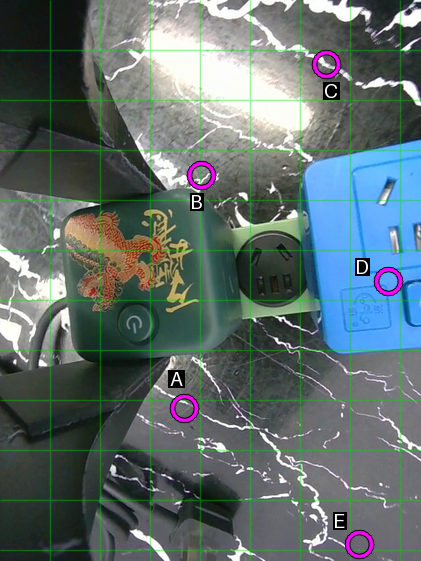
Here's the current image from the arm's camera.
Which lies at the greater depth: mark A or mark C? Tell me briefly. My answer is mark A.
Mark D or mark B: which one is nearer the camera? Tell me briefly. It looks like mark D is nearer.
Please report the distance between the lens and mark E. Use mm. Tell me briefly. 204 mm.
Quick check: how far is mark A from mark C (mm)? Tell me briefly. Approximately 213 mm.
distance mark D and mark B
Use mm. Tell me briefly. Roughly 125 mm.
